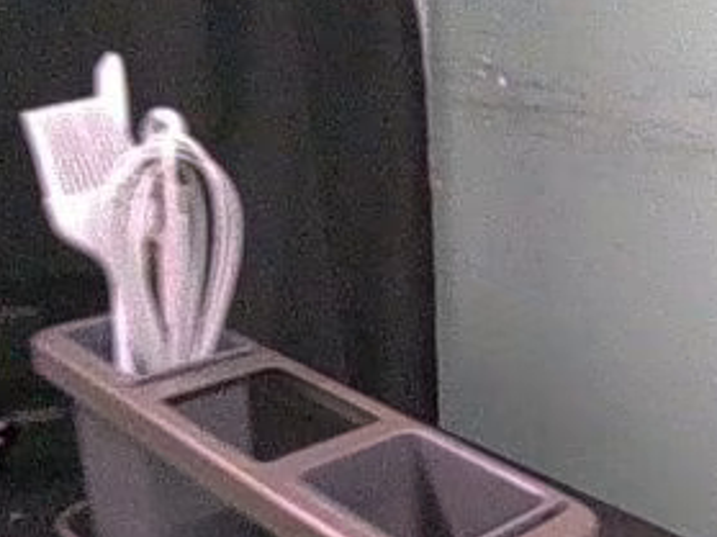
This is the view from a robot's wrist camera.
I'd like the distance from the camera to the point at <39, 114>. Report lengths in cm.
37.7 cm
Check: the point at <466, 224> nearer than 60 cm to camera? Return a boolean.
false
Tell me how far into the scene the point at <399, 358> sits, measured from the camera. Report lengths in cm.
108.2 cm
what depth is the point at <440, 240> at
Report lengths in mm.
1074 mm
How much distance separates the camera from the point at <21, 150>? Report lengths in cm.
95.1 cm
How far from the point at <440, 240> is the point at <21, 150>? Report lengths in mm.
401 mm
